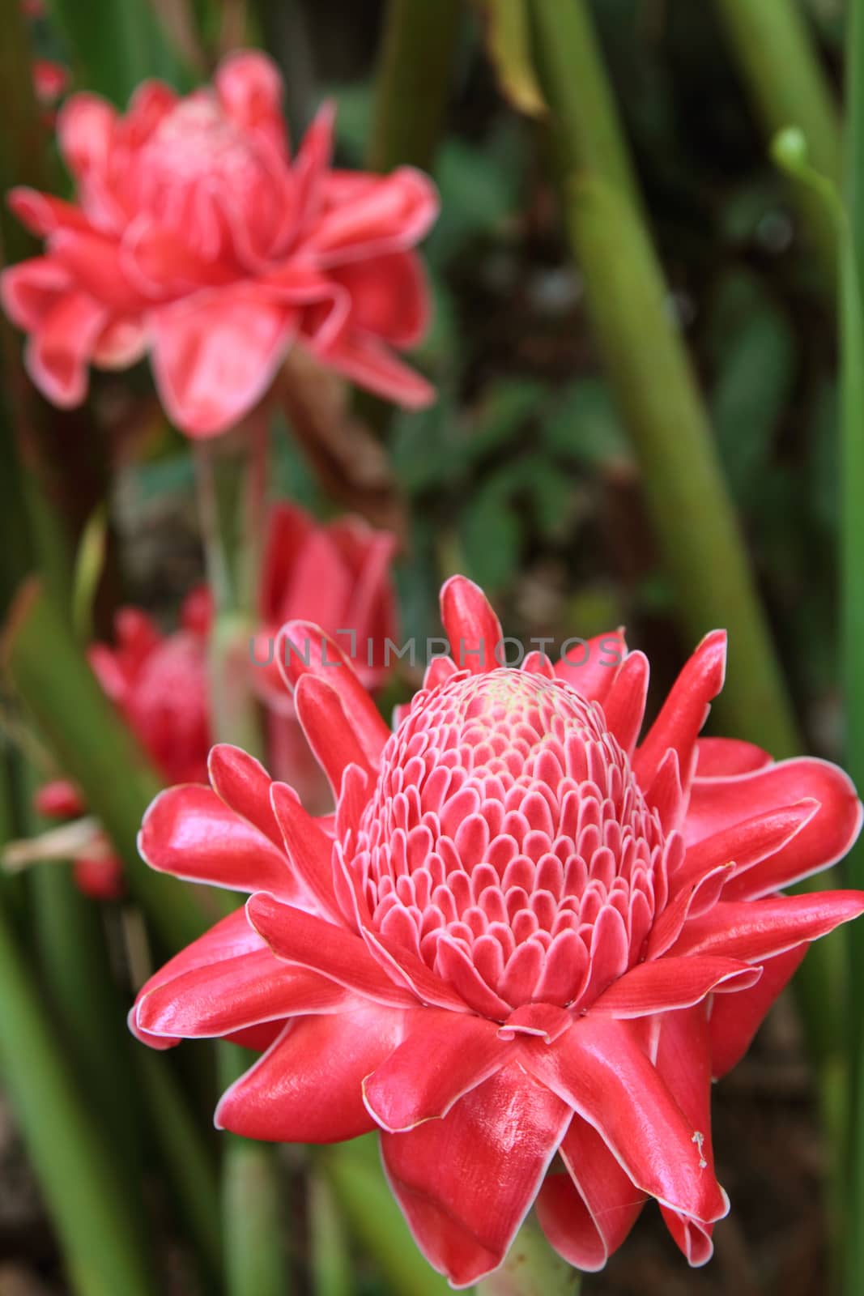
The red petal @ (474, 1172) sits 33 cm from the camera.
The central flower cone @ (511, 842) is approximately 6 cm in width.
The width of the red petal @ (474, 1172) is 3 cm.
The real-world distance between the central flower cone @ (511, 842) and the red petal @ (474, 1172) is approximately 6 cm.
